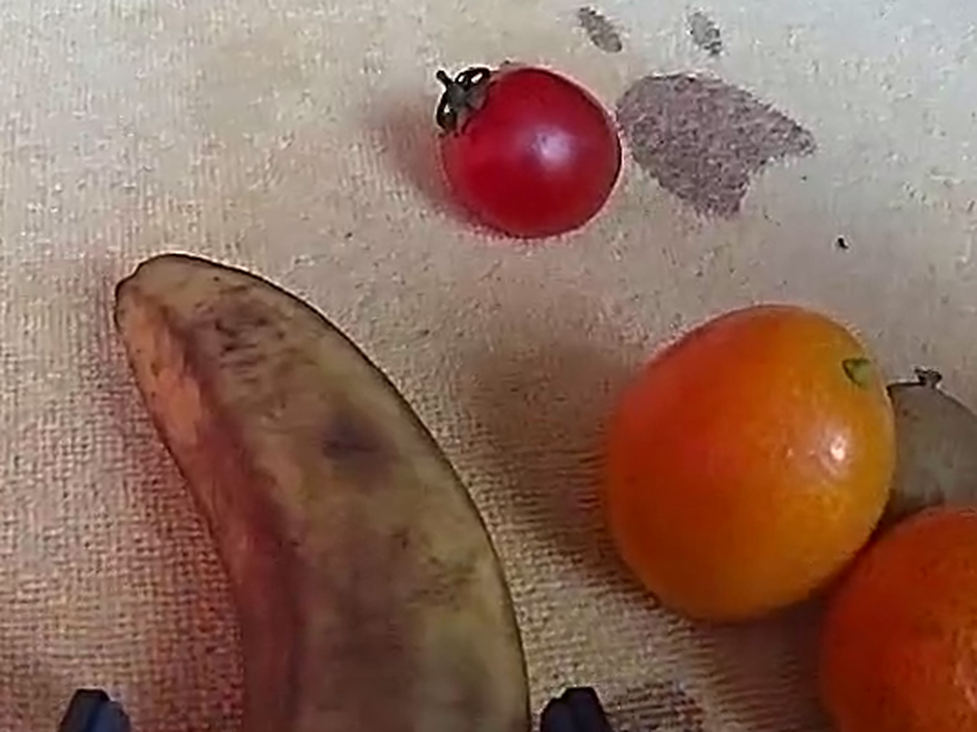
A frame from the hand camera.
The scene depth at the small red tomato is 17.3 cm.
The width across the small red tomato works out to 3.0 cm.
The distance of the small red tomato located at [530, 149] from the kiwi located at [943, 443] is about 7.9 cm.
